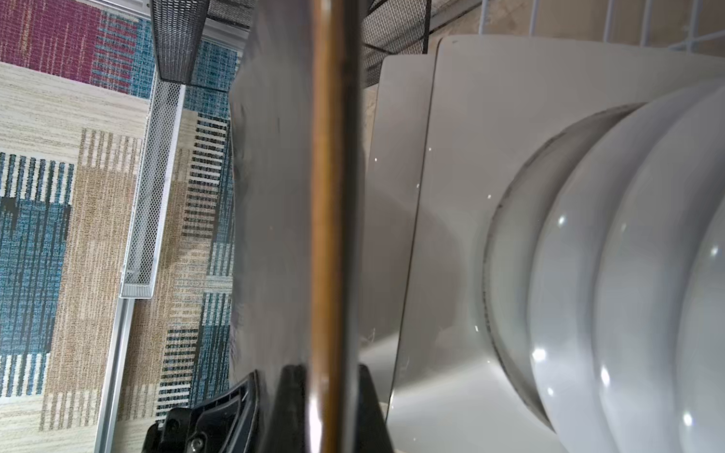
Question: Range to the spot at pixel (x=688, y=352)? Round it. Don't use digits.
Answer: Twelve centimetres

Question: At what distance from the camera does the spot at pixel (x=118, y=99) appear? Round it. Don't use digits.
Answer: Fifty-five centimetres

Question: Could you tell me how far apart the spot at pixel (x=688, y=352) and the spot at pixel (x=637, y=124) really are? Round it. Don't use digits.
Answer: Nine centimetres

